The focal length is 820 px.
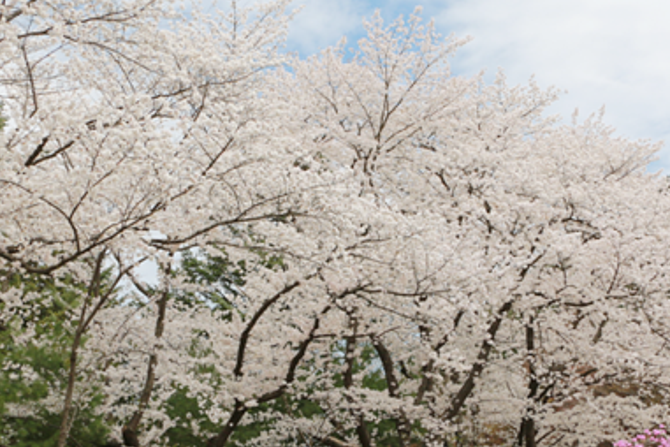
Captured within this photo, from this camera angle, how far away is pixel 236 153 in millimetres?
12119

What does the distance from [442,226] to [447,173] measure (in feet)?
13.8

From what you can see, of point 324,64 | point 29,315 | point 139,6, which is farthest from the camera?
point 324,64

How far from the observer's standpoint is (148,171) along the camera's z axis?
10677 millimetres

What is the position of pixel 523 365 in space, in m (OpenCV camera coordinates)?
(4.71, 3.54, 20.25)

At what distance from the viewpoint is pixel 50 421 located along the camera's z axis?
15601mm

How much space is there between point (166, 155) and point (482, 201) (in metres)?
10.4

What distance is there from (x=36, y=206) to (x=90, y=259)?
7.14ft

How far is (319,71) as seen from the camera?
20.3 meters

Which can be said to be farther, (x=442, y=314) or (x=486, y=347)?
(x=486, y=347)

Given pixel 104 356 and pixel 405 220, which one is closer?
pixel 405 220

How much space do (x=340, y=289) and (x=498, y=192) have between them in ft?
20.8

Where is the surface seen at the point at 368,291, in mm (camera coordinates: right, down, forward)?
(591, 1188, 14278)

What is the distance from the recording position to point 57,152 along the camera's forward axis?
10763 millimetres

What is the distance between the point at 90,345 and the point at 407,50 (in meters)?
9.83

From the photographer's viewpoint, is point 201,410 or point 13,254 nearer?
point 13,254

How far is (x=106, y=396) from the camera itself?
16.5m

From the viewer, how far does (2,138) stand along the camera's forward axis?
10922 millimetres

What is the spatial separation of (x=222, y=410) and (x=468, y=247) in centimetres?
570

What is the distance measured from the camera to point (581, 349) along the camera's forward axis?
19.2m

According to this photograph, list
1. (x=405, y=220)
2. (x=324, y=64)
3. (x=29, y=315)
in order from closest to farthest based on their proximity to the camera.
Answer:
(x=405, y=220) → (x=29, y=315) → (x=324, y=64)

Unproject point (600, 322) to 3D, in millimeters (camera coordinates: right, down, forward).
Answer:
(6398, 2396, 19479)

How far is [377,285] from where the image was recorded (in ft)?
46.9
